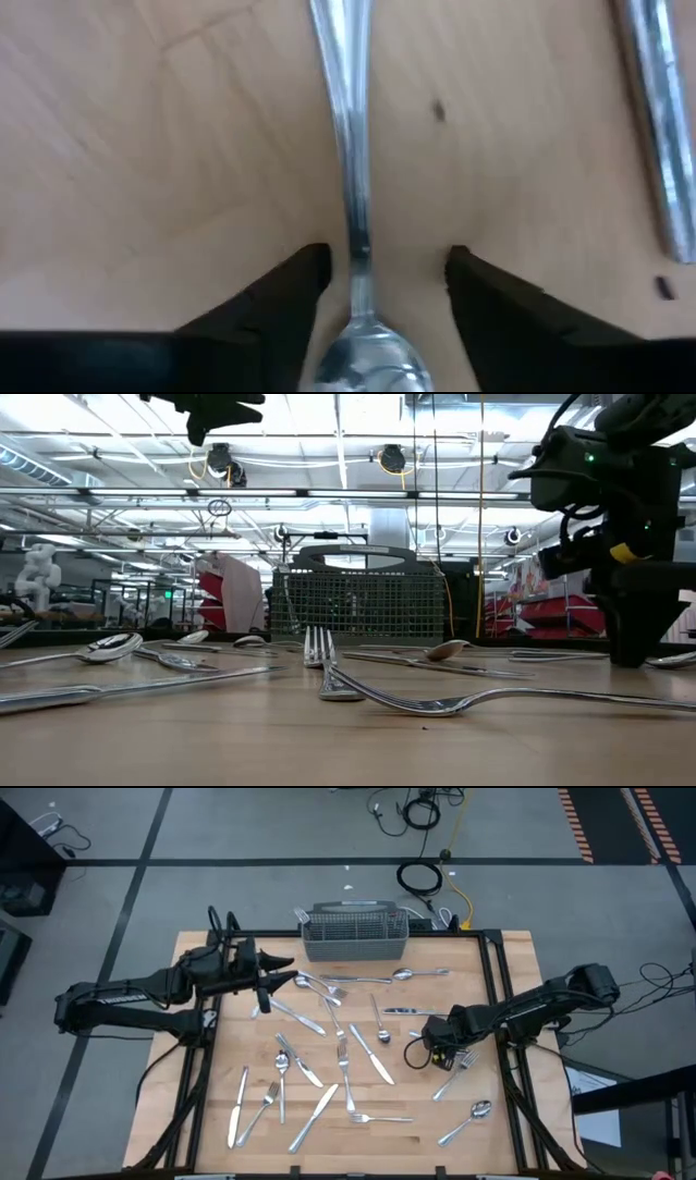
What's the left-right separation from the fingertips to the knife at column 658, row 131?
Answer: right 67 millimeters
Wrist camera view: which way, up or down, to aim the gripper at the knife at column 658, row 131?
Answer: up
